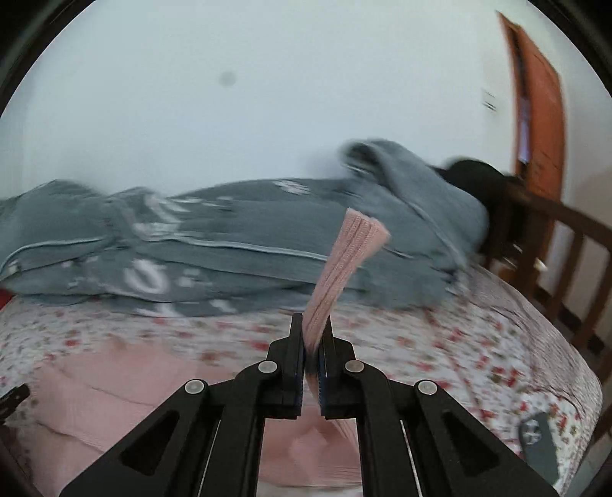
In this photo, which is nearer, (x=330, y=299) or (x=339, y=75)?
(x=330, y=299)

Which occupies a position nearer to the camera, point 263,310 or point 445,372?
point 445,372

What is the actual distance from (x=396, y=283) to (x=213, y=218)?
1.332ft

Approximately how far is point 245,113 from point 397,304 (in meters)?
0.666

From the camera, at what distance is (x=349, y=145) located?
18.73 inches

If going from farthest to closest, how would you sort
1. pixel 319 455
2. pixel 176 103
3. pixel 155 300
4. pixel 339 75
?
pixel 339 75
pixel 176 103
pixel 155 300
pixel 319 455

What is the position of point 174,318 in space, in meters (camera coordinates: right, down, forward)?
(-0.271, 0.115, 0.404)

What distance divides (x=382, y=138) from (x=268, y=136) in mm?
380

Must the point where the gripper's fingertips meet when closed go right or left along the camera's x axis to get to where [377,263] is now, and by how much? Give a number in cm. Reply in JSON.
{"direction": "right", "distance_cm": 12.8}

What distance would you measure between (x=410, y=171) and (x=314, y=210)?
230 mm

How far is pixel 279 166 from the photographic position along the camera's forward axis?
0.683 m

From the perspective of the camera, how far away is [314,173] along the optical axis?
71.3 centimetres

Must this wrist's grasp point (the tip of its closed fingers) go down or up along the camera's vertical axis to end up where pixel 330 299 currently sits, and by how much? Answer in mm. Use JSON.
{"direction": "up", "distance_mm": 22}

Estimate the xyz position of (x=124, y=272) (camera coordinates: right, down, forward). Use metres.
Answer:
(-0.373, 0.023, 0.364)

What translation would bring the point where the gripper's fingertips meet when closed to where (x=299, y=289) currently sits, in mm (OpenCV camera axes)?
(-22, 21, 333)

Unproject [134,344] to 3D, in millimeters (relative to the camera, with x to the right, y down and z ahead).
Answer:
(-328, 156, 329)

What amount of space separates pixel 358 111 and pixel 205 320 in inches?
29.21

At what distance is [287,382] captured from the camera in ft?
0.227

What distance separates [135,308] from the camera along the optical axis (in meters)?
0.387

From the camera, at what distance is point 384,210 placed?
446 millimetres

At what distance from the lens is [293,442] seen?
0.698ft

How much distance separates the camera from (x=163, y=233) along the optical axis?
1.405 feet

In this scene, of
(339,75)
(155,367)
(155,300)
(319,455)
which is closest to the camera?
(319,455)

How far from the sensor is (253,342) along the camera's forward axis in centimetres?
37.9

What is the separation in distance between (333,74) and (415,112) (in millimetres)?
327

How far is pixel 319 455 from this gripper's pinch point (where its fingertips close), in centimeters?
19.4

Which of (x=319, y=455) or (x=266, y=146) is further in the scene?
(x=266, y=146)
